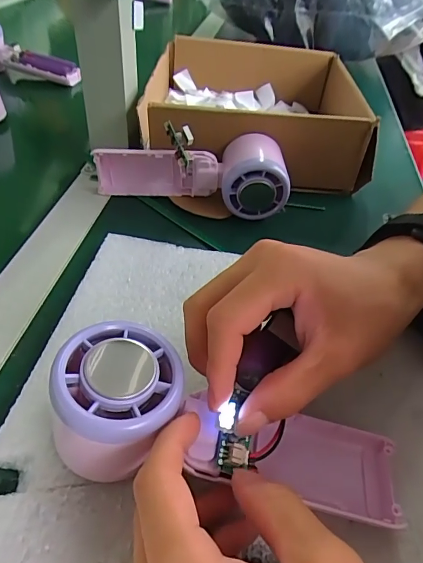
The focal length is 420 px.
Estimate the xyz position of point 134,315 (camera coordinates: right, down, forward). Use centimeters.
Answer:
(-5.0, 2.2, 27.3)

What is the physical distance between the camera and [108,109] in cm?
39.1

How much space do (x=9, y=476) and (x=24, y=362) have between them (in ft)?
0.22

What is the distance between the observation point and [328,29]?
643mm

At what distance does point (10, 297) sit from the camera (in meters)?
0.29

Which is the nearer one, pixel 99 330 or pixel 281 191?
pixel 99 330

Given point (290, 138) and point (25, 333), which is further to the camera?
point (290, 138)

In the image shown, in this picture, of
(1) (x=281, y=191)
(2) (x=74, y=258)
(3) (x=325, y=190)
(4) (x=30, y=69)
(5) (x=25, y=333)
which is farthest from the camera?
(4) (x=30, y=69)

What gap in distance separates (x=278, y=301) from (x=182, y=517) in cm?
9.1

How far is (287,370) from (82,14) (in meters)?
0.32

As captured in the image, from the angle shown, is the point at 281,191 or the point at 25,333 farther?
the point at 281,191

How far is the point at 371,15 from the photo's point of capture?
568 mm

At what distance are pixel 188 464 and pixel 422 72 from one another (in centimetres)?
133.2

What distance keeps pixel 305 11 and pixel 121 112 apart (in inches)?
17.46

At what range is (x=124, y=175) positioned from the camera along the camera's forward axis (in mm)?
367

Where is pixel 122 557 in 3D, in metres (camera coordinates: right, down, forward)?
(-0.038, 0.118, 0.178)

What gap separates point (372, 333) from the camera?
0.19 meters

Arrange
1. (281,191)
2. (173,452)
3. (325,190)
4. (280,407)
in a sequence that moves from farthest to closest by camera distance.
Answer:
(325,190) → (281,191) → (280,407) → (173,452)

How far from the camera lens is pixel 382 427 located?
0.23 m

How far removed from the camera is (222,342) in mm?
178

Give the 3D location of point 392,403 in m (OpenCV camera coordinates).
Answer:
(0.103, 0.070, 0.238)

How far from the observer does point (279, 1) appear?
2.121 ft
